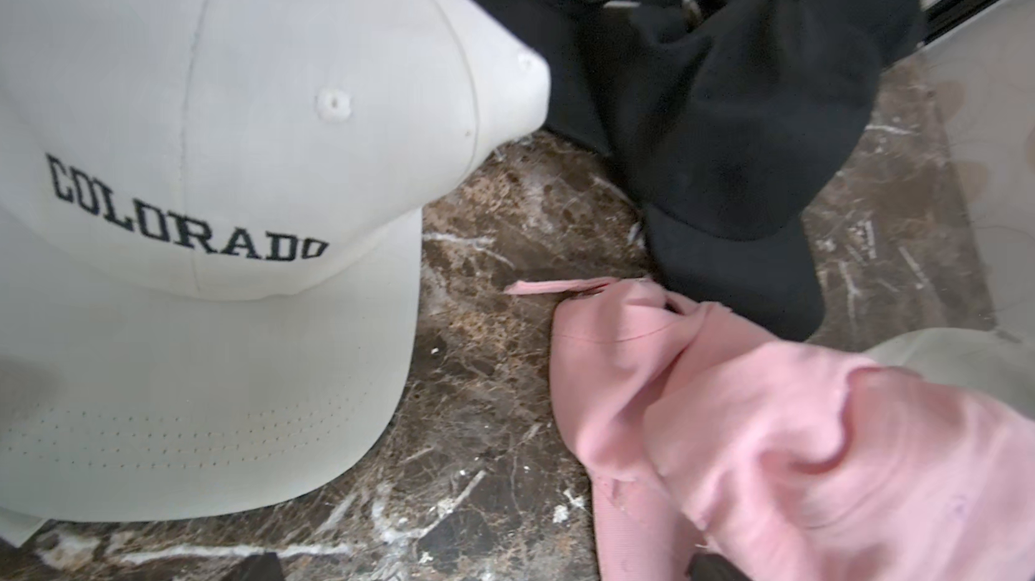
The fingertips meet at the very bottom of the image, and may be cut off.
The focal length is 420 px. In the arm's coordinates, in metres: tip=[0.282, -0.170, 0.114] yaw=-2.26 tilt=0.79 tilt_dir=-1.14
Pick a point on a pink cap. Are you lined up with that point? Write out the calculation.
Pink cap: pixel (797, 449)
Where the gripper would land, going straight down: (390, 506)
Gap right in the picture ≈ 0.129 m
Gap up in the picture ≈ 0.023 m
Picture right, in the arm's axes = (cos(yaw), sin(yaw)) = (cos(-2.26), sin(-2.26)) = (-0.636, -0.772)
Picture up, in the arm's axes = (-sin(yaw), cos(yaw)) = (0.772, -0.636)
Move = gap right × picture right + gap up × picture up = 0.129 × (-0.636, -0.772) + 0.023 × (0.772, -0.636) = (-0.064, -0.114) m
Goal = tip + move = (0.282, -0.170) + (-0.064, -0.114) = (0.218, -0.284) m
Length of the move = √((-0.064)² + (-0.114)²) = 0.131 m
Lined up (within 0.02 m)? 0.131 ≥ 0.02, so no
